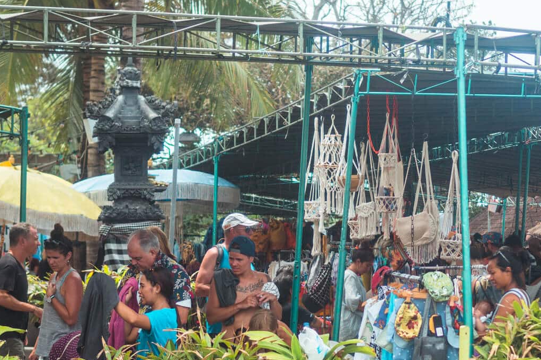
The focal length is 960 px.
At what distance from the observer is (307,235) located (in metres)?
16.8

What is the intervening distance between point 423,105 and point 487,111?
4.58 feet

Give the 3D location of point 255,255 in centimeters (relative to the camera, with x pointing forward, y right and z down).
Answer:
(685, -11, 55)

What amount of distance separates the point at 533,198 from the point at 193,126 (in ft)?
40.0

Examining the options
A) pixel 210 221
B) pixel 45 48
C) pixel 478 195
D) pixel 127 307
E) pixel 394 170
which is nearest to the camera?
pixel 127 307

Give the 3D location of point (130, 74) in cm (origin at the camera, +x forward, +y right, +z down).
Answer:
(1125, -161, -121)

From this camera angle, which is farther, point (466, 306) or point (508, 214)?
point (508, 214)

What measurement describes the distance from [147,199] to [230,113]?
1080cm

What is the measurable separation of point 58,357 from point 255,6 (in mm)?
12846

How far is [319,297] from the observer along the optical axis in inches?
410

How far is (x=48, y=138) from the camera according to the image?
3582 centimetres

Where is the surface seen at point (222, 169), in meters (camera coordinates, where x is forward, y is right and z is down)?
(21.71, -1.08, -0.23)

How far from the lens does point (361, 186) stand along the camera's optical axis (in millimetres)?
9569

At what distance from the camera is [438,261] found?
9.01 m

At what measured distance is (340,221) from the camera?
9779 millimetres

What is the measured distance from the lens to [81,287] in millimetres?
6597

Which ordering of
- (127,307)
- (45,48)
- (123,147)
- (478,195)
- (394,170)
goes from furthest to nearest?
(478,195)
(123,147)
(394,170)
(45,48)
(127,307)

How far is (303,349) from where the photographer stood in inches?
236

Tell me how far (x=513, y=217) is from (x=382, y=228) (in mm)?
25131

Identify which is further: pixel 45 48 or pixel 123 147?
pixel 123 147

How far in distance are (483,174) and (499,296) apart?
1384 centimetres

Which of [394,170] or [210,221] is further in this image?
[210,221]

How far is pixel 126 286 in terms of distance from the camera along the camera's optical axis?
6792 mm
